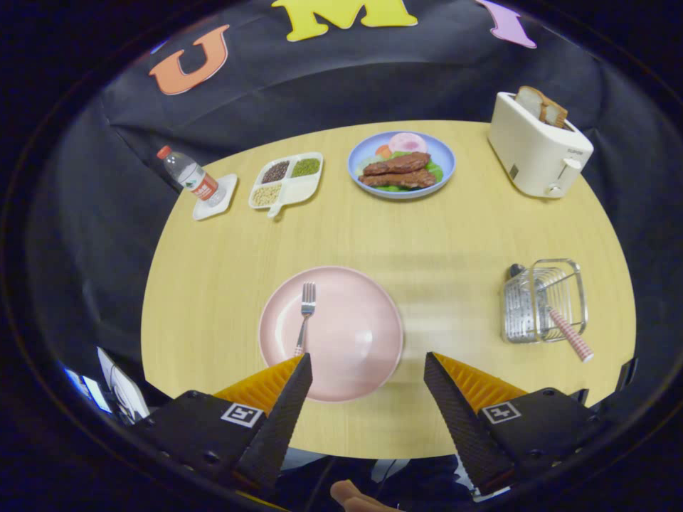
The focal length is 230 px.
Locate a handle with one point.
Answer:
[571,334]

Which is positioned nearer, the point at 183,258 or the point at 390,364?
the point at 390,364

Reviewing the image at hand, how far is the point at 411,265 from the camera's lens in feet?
1.052

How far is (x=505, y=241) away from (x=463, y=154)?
0.242 metres

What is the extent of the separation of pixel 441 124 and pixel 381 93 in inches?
7.94

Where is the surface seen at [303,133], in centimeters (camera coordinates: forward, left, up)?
(61.9, 13.4, 44.2)

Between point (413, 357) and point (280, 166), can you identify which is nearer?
point (413, 357)

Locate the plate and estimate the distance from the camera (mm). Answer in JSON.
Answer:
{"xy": [356, 355], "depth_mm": 276}

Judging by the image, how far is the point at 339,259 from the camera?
353 mm

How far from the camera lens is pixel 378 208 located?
0.378m

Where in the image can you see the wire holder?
(543, 301)

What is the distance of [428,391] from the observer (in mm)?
234

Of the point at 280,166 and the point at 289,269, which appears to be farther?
the point at 280,166

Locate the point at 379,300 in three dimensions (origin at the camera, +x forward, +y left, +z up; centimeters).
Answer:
(29.4, -4.9, -6.7)

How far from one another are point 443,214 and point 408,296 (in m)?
0.167

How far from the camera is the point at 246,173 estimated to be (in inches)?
20.71

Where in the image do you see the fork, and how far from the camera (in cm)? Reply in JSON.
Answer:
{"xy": [306, 312], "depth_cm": 31.8}

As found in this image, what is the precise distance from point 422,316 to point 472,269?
10.9 centimetres

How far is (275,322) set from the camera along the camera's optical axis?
31.6 centimetres

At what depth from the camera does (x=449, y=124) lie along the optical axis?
1.460 ft

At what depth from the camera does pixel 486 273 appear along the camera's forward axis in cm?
28.2
